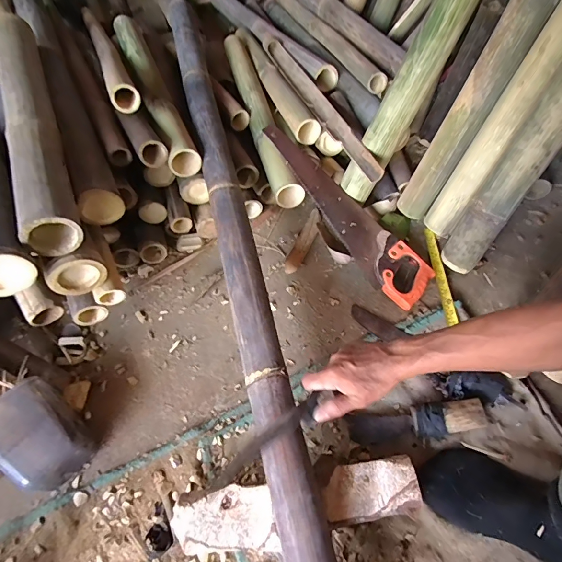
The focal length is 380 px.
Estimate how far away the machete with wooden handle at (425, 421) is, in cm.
60.5
